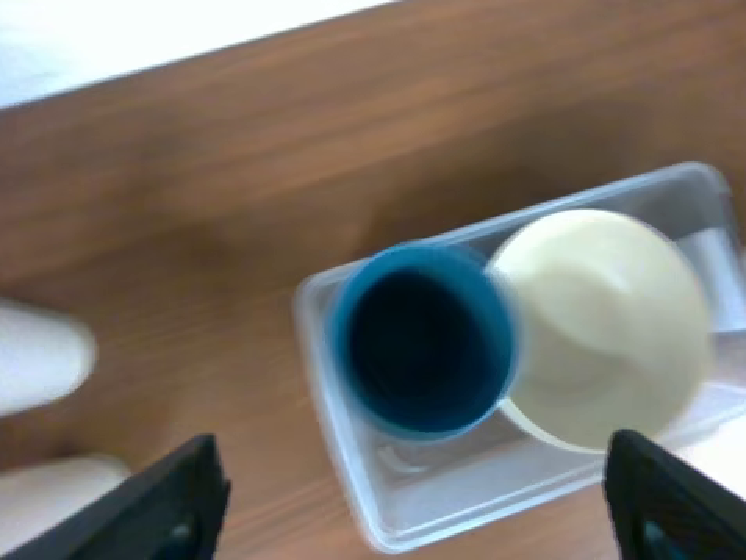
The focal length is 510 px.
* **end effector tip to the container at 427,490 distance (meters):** 0.350
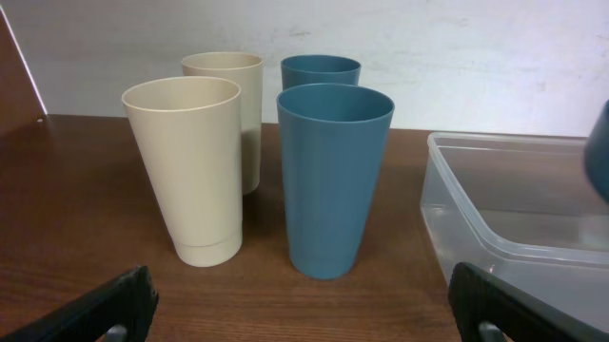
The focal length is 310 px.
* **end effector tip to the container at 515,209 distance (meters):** 0.399
